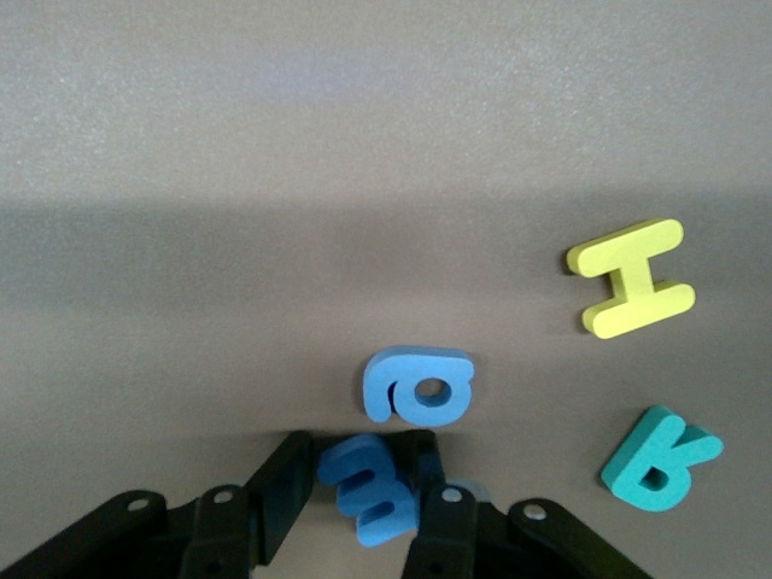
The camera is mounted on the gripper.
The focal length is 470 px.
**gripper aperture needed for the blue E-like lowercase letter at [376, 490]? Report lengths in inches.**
I'd put it at 0.9 inches.

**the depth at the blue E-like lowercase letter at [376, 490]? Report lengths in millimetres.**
Approximately 148 millimetres.

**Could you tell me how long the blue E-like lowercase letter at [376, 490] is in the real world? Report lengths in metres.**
Somewhere around 0.037 metres.

